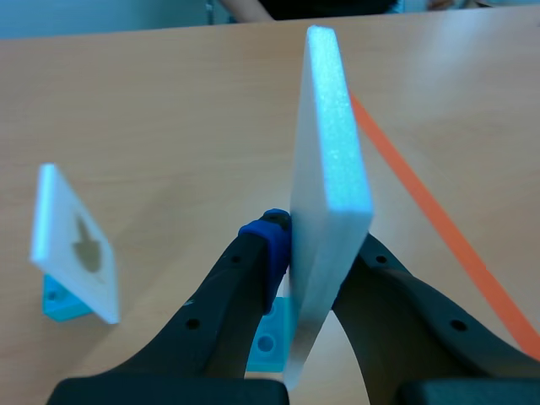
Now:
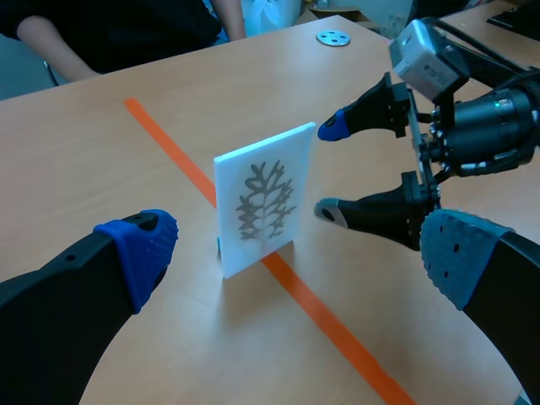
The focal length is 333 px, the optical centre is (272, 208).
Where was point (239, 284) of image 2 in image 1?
hidden
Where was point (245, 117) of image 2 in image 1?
[457, 107]
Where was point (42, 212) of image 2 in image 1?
[217, 157]
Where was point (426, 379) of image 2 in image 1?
out of view
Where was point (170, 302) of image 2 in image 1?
hidden
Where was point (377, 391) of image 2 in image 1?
out of view
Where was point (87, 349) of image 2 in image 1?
on the gripper
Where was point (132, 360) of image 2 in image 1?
[311, 391]
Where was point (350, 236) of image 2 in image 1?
out of view
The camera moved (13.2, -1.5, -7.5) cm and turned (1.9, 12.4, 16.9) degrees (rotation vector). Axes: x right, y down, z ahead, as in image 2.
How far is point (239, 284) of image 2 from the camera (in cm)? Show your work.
In image 1: hidden, so can't triangulate
Estimated depth ≈ 33.1 cm
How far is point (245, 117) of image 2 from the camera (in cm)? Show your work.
In image 1: (457, 107)
Lens distortion: small
With the camera's turn undone = (457, 107) rotated by (-1.9, -12.4, -16.9) degrees = (340, 91)
Parallax in x = 340 − 245 = 95 px
Pixels from centre = 340 − 272 = 68 px
Depth = (focal length × move right − pixels from centre × move ahead) / parallax = (333 × 13.2 − 68 × (-7.5)) / 95 = (4395.6 − (-510)) / 95 = 4905.6 / 95 = 51.6 cm
